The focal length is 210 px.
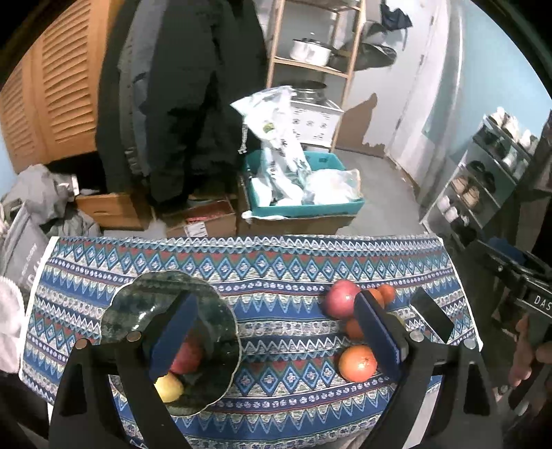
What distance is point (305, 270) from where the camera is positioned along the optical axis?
1.371 ft

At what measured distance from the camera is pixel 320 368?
0.973 ft

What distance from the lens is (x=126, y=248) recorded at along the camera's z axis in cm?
36.7

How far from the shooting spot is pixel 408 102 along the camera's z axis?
129.7cm

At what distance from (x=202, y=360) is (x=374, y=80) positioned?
1878mm

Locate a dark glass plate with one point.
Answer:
(145, 304)

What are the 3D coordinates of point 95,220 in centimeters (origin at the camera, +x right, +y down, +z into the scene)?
(-82.8, -6.0, 71.2)

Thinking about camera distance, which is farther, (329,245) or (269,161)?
(269,161)

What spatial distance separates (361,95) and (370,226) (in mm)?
1063

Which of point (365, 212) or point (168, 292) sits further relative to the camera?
point (365, 212)

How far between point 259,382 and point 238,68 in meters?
0.692

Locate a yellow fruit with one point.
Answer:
(169,388)

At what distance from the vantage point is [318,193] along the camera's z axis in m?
0.625

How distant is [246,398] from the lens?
0.810 ft

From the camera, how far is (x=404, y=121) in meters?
1.423

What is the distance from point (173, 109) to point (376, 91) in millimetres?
1601

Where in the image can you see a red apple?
(186, 357)

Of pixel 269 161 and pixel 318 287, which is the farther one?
pixel 269 161

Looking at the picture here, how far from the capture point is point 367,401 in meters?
0.250

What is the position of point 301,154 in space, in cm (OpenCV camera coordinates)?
(9.2, -27.1, 69.1)
